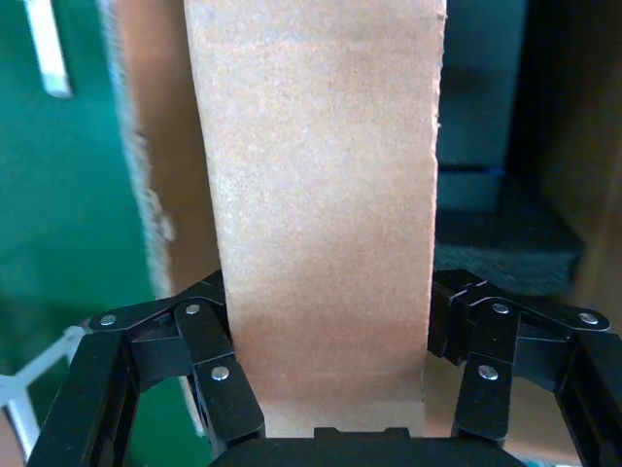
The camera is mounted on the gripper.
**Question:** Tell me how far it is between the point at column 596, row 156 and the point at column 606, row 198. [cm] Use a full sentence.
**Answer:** Measured in 3D, the distance from the point at column 596, row 156 to the point at column 606, row 198 is 3.8 cm.

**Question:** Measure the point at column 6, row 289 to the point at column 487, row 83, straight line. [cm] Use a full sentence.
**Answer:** The real-world distance between the point at column 6, row 289 and the point at column 487, row 83 is approximately 135.2 cm.

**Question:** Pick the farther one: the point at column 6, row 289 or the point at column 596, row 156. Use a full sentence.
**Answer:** Of the point at column 6, row 289 and the point at column 596, row 156, the more remote from the camera is the point at column 6, row 289.

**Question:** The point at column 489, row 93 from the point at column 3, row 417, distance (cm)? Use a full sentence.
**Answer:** distance from the point at column 489, row 93 to the point at column 3, row 417 is roughly 111.5 cm

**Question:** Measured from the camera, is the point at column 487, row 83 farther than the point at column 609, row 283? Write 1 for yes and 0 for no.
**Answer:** 1

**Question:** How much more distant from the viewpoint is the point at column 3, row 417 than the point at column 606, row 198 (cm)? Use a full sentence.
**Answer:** How much farther the point at column 3, row 417 is than the point at column 606, row 198 from the camera: 59.3 cm.

